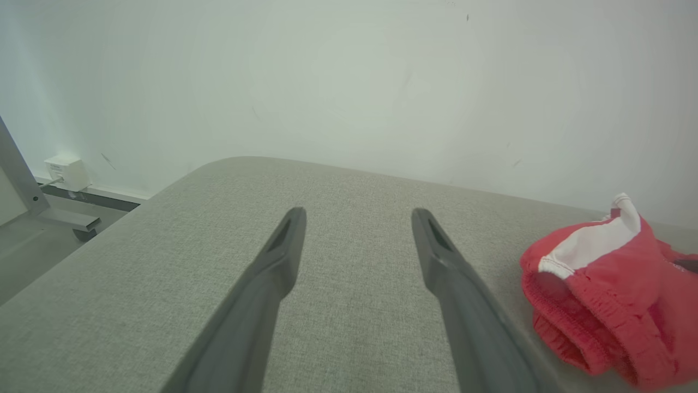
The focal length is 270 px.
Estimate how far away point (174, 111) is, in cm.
61.3
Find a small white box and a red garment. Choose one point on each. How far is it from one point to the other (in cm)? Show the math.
Small white box: pixel (64, 165), depth ≈ 70.4 cm
Red garment: pixel (609, 292), depth ≈ 16.4 cm
Gap in the image plane ≈ 99.1 cm
Depth gap = 70.4 - 16.4 = 54.0 cm
Straight-line distance = sqrt(gap in the image plane^2 + depth gap^2) = sqrt(99.1^2 + 54.0^2) = 112.9 cm
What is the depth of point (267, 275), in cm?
7.6
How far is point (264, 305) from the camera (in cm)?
7.0
